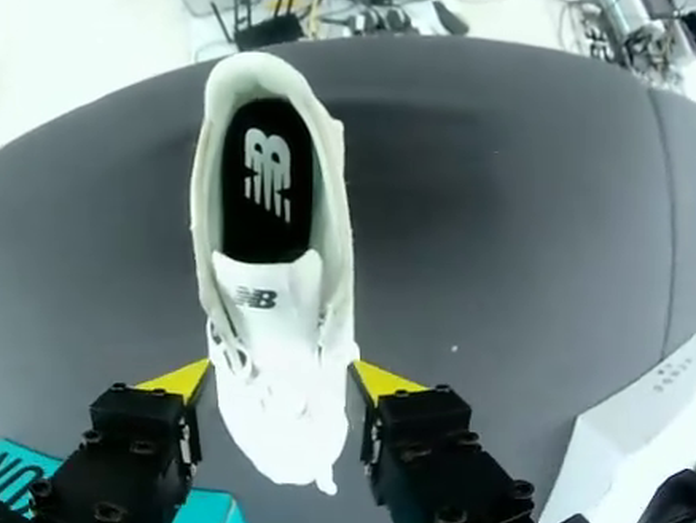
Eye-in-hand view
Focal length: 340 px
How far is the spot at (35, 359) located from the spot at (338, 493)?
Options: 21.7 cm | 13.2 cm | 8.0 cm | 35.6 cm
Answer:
35.6 cm
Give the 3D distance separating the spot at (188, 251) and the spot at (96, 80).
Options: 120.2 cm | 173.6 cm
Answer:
120.2 cm
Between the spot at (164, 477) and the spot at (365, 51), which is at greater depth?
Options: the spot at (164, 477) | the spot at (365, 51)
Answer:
the spot at (365, 51)
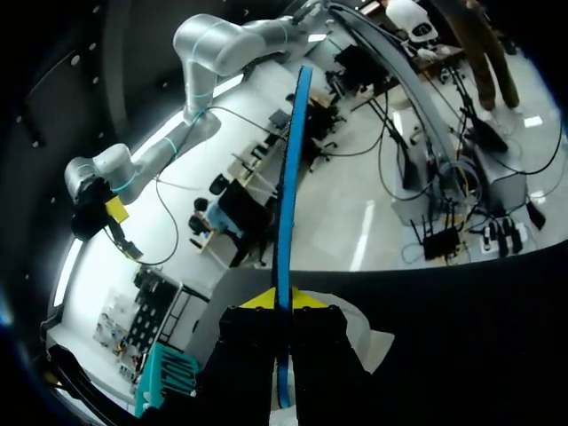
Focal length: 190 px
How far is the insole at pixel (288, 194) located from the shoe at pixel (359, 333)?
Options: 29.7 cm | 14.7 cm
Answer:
14.7 cm
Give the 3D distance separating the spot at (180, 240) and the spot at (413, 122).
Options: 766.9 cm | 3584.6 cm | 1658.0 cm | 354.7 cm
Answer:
354.7 cm
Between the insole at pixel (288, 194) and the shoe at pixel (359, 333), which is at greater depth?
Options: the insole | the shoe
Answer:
the shoe
